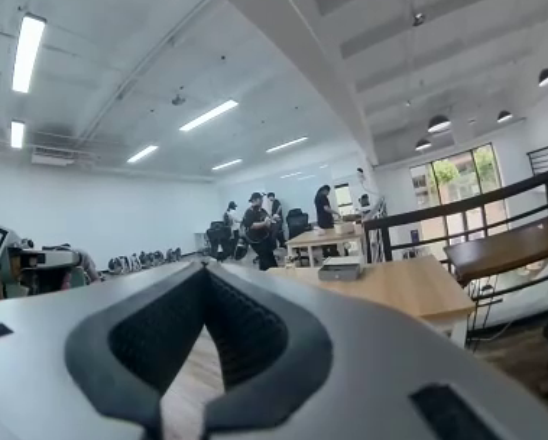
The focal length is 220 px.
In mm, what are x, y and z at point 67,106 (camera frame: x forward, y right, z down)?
(2228, -3457, -1771)

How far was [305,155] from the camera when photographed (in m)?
6.587

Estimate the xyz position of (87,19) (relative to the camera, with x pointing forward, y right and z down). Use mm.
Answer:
(1030, -1814, -1993)

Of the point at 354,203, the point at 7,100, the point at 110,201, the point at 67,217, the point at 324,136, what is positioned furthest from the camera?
the point at 354,203

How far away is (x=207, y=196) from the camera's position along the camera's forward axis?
25.123 feet

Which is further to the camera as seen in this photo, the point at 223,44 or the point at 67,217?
the point at 67,217

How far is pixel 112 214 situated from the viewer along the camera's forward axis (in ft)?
15.383

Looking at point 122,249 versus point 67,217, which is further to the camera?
point 122,249

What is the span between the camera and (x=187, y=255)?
268.88 inches

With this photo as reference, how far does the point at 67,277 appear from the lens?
27.8 centimetres

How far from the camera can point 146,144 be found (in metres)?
5.156

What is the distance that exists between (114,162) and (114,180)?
0.518 metres

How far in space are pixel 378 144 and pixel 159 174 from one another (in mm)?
7781

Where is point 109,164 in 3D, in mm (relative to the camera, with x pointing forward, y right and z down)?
(4367, -4167, -1245)

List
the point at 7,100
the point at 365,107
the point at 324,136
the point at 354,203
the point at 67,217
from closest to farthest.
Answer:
1. the point at 7,100
2. the point at 67,217
3. the point at 365,107
4. the point at 324,136
5. the point at 354,203

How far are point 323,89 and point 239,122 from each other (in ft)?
13.870

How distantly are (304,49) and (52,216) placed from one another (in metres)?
5.718

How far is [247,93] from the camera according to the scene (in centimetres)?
399.7

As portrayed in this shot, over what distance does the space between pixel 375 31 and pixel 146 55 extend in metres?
3.765

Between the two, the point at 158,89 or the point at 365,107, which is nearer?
the point at 158,89

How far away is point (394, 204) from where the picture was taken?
303.44 inches

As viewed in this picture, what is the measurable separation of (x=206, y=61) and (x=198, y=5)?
1.331 m

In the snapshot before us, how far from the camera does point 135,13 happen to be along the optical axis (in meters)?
1.257
